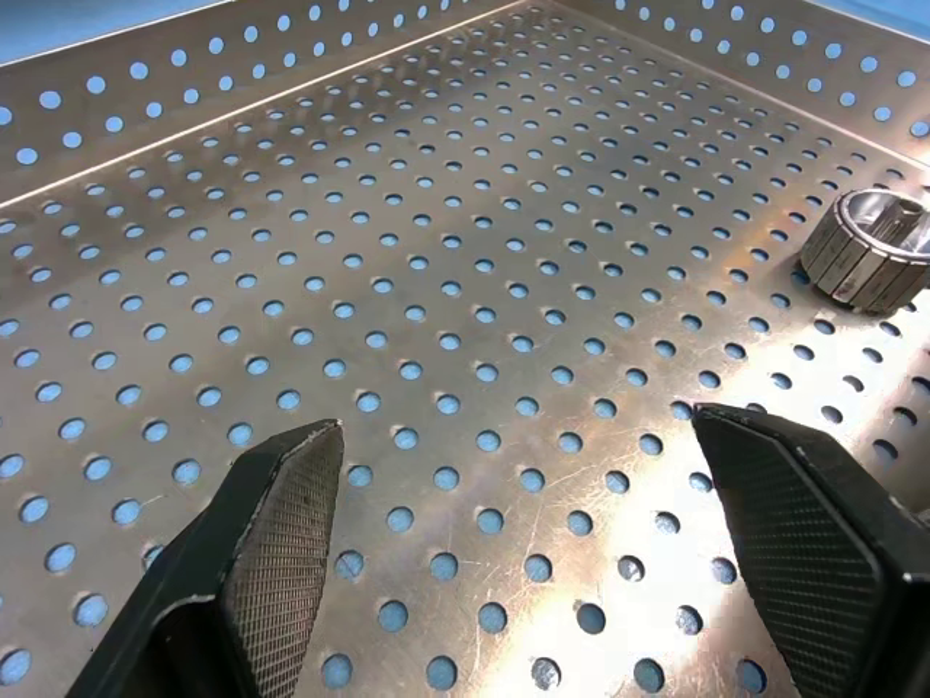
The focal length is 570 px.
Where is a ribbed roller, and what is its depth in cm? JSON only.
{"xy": [871, 252], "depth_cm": 17.9}
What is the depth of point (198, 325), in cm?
17.1
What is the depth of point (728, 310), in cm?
18.8
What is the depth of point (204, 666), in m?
0.061
